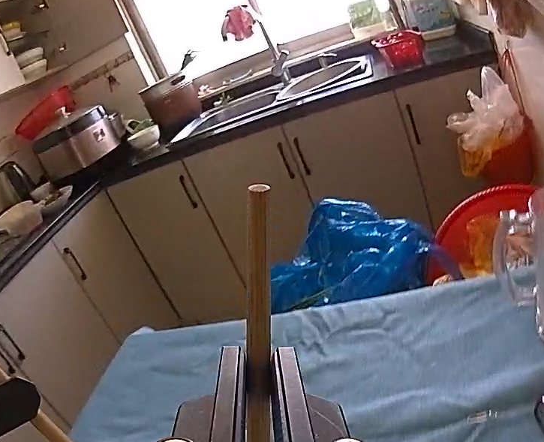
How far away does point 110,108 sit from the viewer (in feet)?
6.717

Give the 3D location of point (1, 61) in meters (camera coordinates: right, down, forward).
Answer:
(-1.075, -0.654, 1.545)

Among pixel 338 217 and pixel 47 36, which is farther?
pixel 47 36

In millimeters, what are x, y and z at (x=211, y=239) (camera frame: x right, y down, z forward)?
(-222, 66, 1680)

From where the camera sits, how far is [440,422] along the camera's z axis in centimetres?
38.2

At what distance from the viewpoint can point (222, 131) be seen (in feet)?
4.820

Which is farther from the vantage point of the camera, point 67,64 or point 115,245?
point 67,64

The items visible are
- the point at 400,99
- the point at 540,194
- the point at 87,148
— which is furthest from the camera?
the point at 87,148

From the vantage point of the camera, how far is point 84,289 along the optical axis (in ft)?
4.691

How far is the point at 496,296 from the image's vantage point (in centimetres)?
49.6

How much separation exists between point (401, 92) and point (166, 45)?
118.2 cm

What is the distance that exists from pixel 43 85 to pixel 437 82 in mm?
1825

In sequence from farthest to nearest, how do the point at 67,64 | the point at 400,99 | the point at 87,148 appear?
the point at 67,64
the point at 87,148
the point at 400,99

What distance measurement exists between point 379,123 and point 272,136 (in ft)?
1.114

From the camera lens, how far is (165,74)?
205.2cm

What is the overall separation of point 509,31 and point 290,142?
0.782 meters

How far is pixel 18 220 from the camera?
4.686 ft

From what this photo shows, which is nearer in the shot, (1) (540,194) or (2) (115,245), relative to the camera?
(1) (540,194)

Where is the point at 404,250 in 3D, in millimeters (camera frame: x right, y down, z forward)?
(225, 48, 758)

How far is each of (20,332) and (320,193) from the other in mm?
1023

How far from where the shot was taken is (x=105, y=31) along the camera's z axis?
188.4 cm

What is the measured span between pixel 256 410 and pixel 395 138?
134.5cm

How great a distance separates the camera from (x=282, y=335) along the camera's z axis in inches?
22.95
